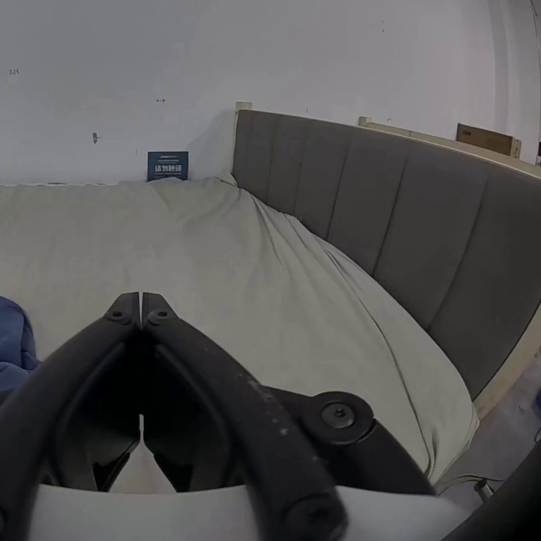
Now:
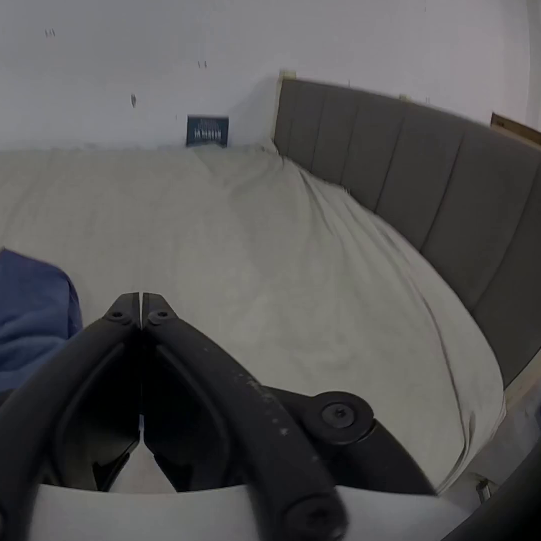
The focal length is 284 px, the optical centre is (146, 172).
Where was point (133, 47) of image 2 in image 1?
[94, 85]
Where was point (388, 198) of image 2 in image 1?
[338, 223]
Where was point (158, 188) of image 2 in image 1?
[114, 223]
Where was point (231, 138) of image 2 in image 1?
[191, 171]
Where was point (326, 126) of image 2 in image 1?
[279, 157]
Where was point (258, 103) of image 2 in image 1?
[217, 136]
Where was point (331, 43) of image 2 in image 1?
[288, 74]
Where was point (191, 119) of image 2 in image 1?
[152, 154]
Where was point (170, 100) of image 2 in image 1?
[129, 135]
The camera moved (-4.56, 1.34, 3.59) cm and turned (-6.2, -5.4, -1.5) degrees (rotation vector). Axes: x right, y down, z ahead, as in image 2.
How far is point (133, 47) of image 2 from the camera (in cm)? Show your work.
Same point in image 1: (94, 85)
Lens distortion: too large to triangulate
Estimated depth: about 103.1 cm
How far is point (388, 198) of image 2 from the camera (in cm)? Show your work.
Same point in image 1: (338, 223)
Lens distortion: too large to triangulate
Estimated depth: about 45.6 cm
